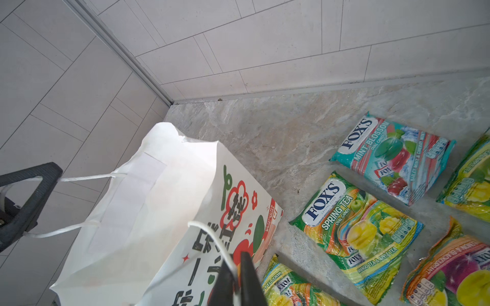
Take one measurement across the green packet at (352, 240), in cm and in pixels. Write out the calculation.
Real size ≈ 12.6 cm
Edge pixels: (334, 262), (385, 203)
Size in pixels = √((385 - 334)² + (262 - 203)²) = 78 px
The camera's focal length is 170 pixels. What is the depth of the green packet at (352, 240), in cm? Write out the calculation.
Distance from the camera = focal length · real size / size in pixels = 170 · 12.6 / 78 = 27.5 cm
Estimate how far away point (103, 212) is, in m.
0.24
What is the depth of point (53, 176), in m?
0.22
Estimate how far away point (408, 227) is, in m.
0.27
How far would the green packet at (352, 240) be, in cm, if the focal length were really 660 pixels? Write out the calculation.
Distance from the camera = focal length · real size / size in pixels = 660 · 12.6 / 78 = 106.6 cm
